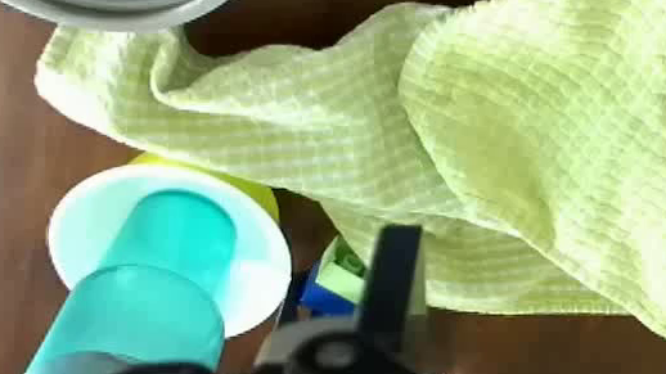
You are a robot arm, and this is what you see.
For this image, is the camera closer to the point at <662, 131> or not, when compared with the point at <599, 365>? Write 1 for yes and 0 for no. 1
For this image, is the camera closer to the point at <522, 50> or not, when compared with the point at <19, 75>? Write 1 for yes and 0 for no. 1
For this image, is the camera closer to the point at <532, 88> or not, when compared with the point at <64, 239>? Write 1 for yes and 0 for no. 1
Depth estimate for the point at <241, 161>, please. 0.544 metres
